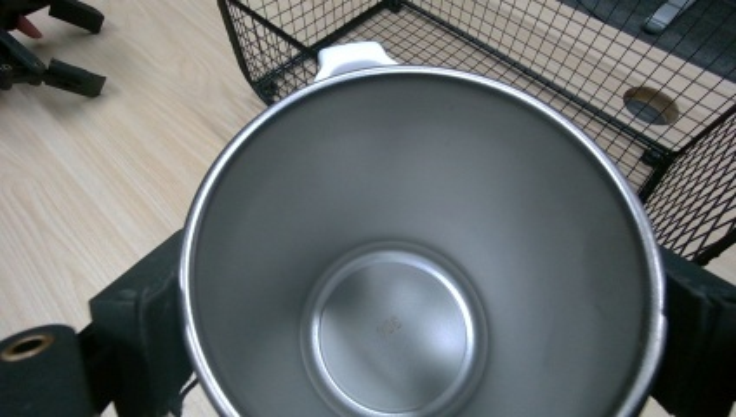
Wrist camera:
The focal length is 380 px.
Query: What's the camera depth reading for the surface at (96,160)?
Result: 0.317 m
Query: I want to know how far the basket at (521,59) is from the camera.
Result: 0.377 m
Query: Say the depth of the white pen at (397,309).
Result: not in frame
